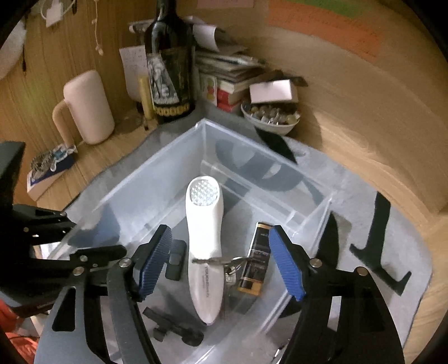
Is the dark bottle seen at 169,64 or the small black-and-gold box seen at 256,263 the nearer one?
The small black-and-gold box is closer to the camera.
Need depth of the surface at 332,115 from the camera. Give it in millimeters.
The depth is 254 millimeters.
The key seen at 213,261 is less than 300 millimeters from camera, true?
Yes.
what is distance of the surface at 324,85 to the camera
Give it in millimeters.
Around 229 millimeters.
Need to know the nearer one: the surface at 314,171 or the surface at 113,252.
Should be the surface at 113,252.
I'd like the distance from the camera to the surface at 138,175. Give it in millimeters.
Maybe 146 millimeters.
